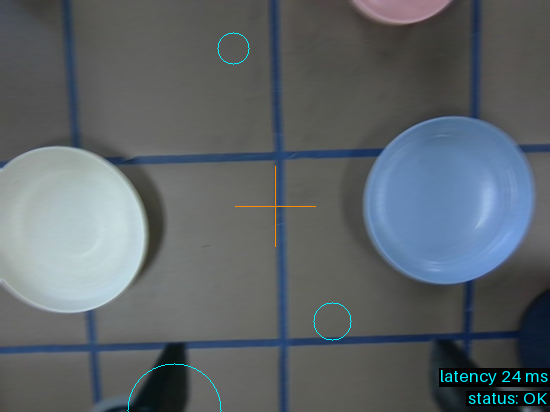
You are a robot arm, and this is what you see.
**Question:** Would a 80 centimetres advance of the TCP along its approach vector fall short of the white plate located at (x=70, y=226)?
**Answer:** no

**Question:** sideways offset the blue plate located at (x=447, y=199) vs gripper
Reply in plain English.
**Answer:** The left/right displacement of the blue plate located at (x=447, y=199) relative to the tool tip is 19.8 centimetres right.

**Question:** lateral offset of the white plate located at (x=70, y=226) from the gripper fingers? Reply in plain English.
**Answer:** Seen from the wrist camera, the white plate located at (x=70, y=226) is offset from the fingertips by 26.9 centimetres left.

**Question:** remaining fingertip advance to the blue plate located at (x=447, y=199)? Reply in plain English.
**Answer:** Ignoring sideways offset, the blue plate located at (x=447, y=199) is ahead of the fingertips along the gripper's axis by 33.9 centimetres.

